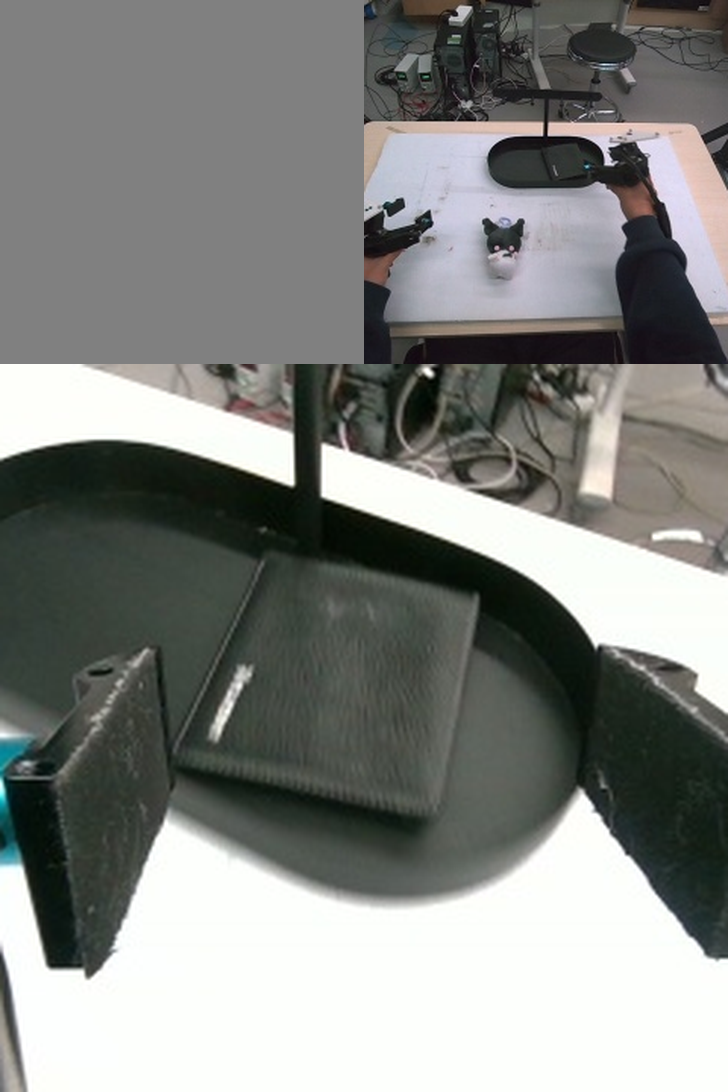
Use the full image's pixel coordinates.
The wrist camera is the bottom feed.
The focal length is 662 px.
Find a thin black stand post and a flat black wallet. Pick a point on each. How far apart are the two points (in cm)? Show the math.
Thin black stand post: at (304, 456), depth ≈ 26.4 cm
Flat black wallet: at (341, 684), depth ≈ 24.4 cm
Gap across the image ≈ 9.4 cm
Depth gap = 26.4 − 24.4 = 2.0 cm
Distance = √(gap across the image² + depth gap²) = √(9.4² + 2.0²) = 9.6 cm
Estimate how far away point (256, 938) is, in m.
0.203
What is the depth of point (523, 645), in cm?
27.4
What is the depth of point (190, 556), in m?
0.308
